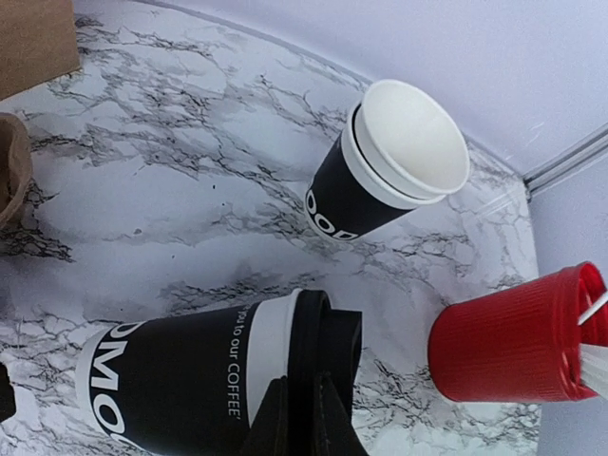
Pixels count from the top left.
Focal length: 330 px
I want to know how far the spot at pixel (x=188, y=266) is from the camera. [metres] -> Around 0.234 m.
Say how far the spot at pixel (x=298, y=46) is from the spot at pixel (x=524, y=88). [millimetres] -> I get 334 mm.
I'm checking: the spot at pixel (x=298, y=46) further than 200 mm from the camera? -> yes
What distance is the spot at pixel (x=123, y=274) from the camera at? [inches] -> It's 8.4 in away.
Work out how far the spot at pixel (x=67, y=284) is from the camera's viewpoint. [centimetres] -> Estimated at 19.4 cm.
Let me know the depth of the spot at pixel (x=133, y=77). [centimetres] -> Its depth is about 27.7 cm.
